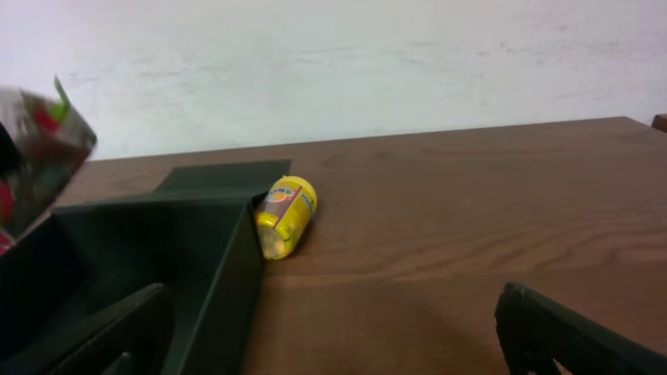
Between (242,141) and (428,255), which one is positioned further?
(242,141)

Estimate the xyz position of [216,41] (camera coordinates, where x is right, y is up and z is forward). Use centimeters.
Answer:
(-18.0, 22.9, 53.1)

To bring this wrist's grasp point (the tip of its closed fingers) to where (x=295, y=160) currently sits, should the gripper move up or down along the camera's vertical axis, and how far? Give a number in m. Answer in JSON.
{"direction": "up", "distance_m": 0.076}

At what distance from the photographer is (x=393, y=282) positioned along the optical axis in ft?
1.030

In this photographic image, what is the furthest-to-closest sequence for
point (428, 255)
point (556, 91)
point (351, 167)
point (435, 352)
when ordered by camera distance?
point (556, 91) > point (351, 167) > point (428, 255) > point (435, 352)

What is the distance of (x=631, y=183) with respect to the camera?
0.411 m

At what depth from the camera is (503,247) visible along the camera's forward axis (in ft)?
1.115

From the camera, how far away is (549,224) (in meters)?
0.363

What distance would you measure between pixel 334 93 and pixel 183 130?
0.279 meters

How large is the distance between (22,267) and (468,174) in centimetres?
50.5

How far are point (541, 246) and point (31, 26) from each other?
2.505ft

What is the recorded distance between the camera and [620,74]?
0.558 metres

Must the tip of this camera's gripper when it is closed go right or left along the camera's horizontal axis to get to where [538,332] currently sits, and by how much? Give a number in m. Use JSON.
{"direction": "right", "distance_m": 0.046}

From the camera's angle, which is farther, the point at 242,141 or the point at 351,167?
the point at 242,141

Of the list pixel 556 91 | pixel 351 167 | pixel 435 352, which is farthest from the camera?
pixel 556 91

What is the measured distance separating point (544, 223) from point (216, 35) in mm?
522

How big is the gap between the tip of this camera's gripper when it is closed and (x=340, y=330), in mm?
201

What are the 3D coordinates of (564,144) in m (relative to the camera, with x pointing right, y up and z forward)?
(0.361, 0.065, 0.517)

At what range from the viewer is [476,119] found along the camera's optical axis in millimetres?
597

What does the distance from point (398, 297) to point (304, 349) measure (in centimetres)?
9.2

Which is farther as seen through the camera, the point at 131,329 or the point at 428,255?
the point at 428,255

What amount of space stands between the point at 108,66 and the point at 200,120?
0.535 ft

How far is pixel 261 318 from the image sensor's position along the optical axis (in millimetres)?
294

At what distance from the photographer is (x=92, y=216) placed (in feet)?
1.047

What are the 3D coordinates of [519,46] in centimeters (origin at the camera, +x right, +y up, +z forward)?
(30.2, 22.3, 53.5)

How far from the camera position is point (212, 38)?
529 mm

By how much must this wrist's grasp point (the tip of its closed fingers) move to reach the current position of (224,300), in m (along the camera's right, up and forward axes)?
(-0.072, -0.043, 0.134)
